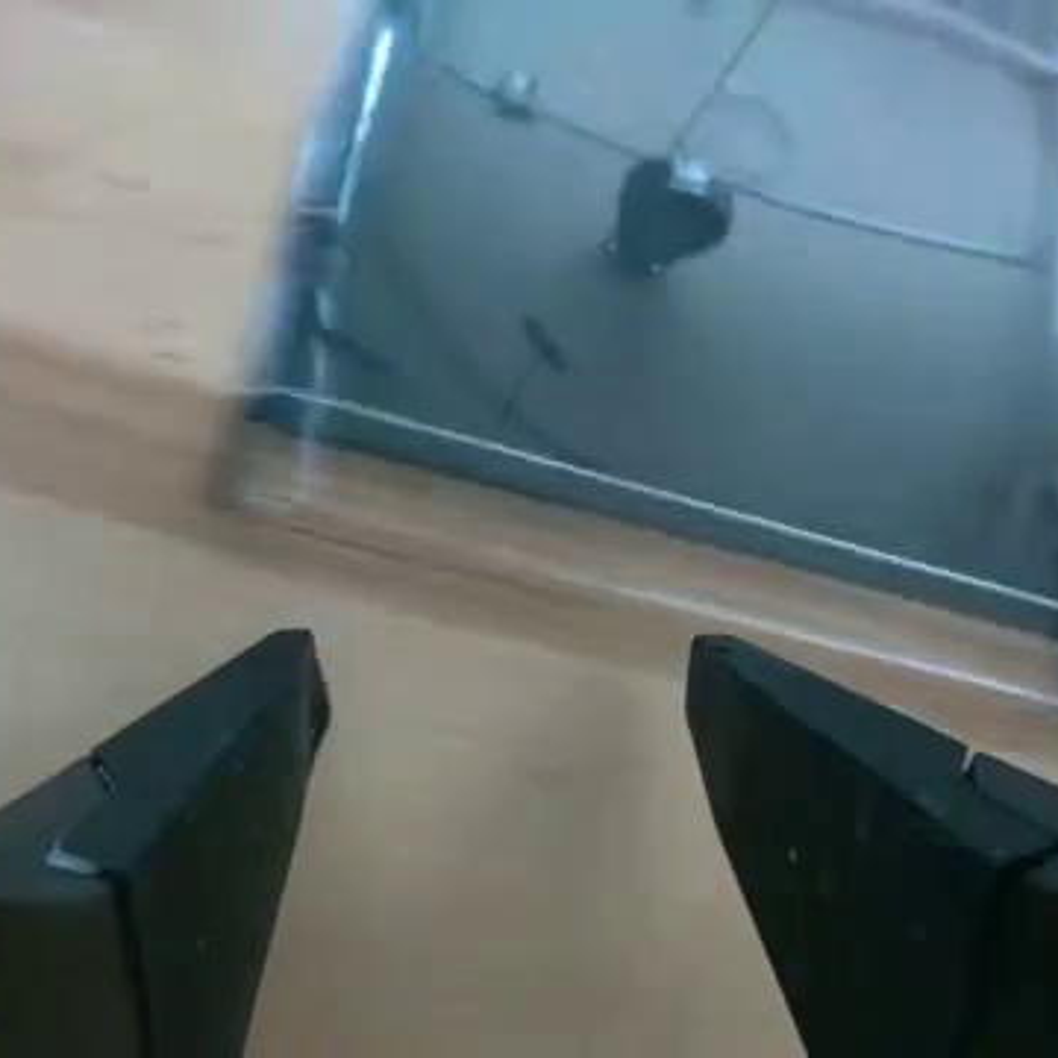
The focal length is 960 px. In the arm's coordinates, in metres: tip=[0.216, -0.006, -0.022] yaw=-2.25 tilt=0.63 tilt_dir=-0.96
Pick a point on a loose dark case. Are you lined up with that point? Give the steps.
Loose dark case: pixel (697, 354)
Going straight down, the gripper lands at: (515, 695)
Offset right in the picture: about 0.031 m
Offset up in the picture: about 0.049 m
Picture right, in the arm's axes = (cos(yaw), sin(yaw)) = (cos(-2.25), sin(-2.25)) = (-0.628, -0.778)
Picture up, in the arm's axes = (-sin(yaw), cos(yaw)) = (0.778, -0.628)
Move = offset right * picture right + offset up * picture up = 0.031 * (-0.628, -0.778) + 0.049 * (0.778, -0.628) = (0.019, -0.055) m
Target = tip + move = (0.216, -0.006) + (0.019, -0.055) = (0.235, -0.061) m
Distance to move = sqrt(0.019^2 + (-0.055)^2) = 0.058 m
Lined up (within 0.02 m)? 0.058 >= 0.02, so no
